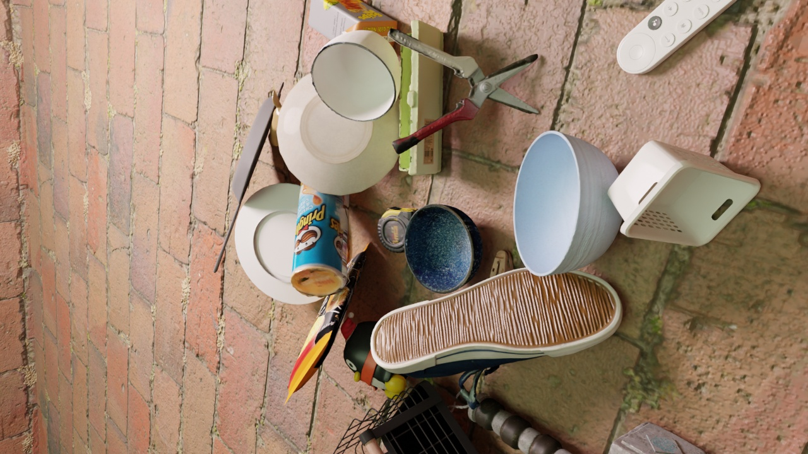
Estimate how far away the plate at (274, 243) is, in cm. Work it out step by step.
Opposite edges: (268, 185), (290, 304)
Physical span ≈ 20.0 cm
Span in pixels = √((290 - 268)² + (304 - 185)²) = 121 px
Focal length ≈ 580 px
Depth = focal length × physical span / span in pixels = 580 × 20.0 / 121 = 95.9 cm
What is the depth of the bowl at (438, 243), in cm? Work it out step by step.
Opposite edges: (443, 204), (443, 293)
Physical span ≈ 11.5 cm
Span in pixels = 293 - 204 = 89 px
Depth = focal length × physical span / span in pixels = 580 × 11.5 / 89 = 74.9 cm
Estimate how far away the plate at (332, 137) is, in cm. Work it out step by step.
Opposite edges: (276, 134), (397, 134)
Physical span ≈ 17.2 cm
Span in pixels = 397 - 276 = 121 px
Depth = focal length × physical span / span in pixels = 580 × 17.2 / 121 = 82.4 cm
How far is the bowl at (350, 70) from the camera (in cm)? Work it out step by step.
Opposite edges: (355, 30), (355, 121)
Physical span ≈ 11.8 cm
Span in pixels = 121 - 30 = 91 px
Depth = focal length × physical span / span in pixels = 580 × 11.8 / 91 = 75.2 cm
